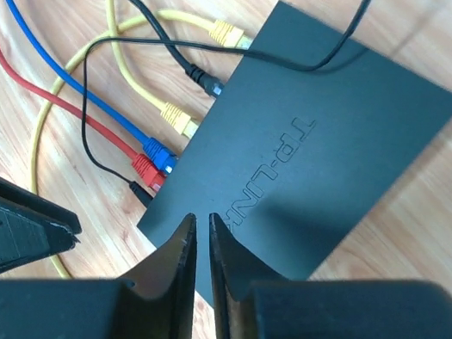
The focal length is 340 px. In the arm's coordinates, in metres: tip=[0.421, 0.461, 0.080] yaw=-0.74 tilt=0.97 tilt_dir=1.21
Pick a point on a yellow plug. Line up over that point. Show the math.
Yellow plug: at (229, 35)
Where the gripper would land: (236, 213)
Error right in the picture ~ -0.009 m
Error up in the picture ~ 0.104 m
Picture right, in the arm's axes = (cos(yaw), sin(yaw)) = (cos(-0.74), sin(-0.74)) = (0.738, -0.674)
Picture up, in the arm's axes = (-sin(yaw), cos(yaw)) = (0.674, 0.738)
Move = error right * picture right + error up * picture up = -0.009 * (0.738, -0.674) + 0.104 * (0.674, 0.738) = (0.063, 0.083) m
New position = tip + move = (0.421, 0.461) + (0.063, 0.083) = (0.484, 0.544) m
Length of the move = sqrt(0.063**2 + 0.083**2) = 0.104 m
Already lined up (within 0.02 m)? 0.104 >= 0.02, so no
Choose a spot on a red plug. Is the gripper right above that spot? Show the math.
Red plug: at (154, 179)
Where the gripper would land: (236, 213)
Error right in the picture ~ -0.061 m
Error up in the picture ~ 0.019 m
Picture right, in the arm's axes = (cos(yaw), sin(yaw)) = (cos(-0.74), sin(-0.74)) = (0.738, -0.674)
Picture up, in the arm's axes = (-sin(yaw), cos(yaw)) = (0.674, 0.738)
Move = error right * picture right + error up * picture up = -0.061 * (0.738, -0.674) + 0.019 * (0.674, 0.738) = (-0.032, 0.055) m
New position = tip + move = (0.421, 0.461) + (-0.032, 0.055) = (0.389, 0.516) m
Length of the move = sqrt((-0.032)**2 + 0.055**2) = 0.064 m
Lined up (within 0.02 m)? 0.064 >= 0.02, so no
